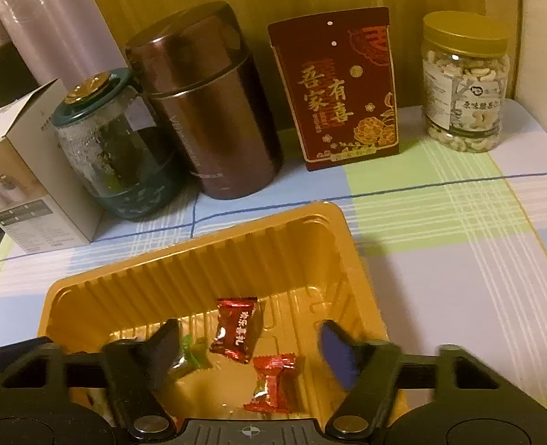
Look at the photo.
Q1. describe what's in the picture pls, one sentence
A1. A gripper reaches over an orange plastic tray holding a few wrapped candies, with jars, a dark brown flask, a white box and a red packet with gold writing behind it on a checked cloth.

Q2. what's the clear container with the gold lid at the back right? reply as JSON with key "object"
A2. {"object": "jar of nuts"}

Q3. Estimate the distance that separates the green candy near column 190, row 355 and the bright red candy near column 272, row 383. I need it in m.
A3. about 0.078 m

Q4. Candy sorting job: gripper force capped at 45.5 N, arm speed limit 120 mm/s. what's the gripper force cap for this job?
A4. 45.5 N

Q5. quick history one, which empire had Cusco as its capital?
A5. Cusco was the capital of the Inca Empire.

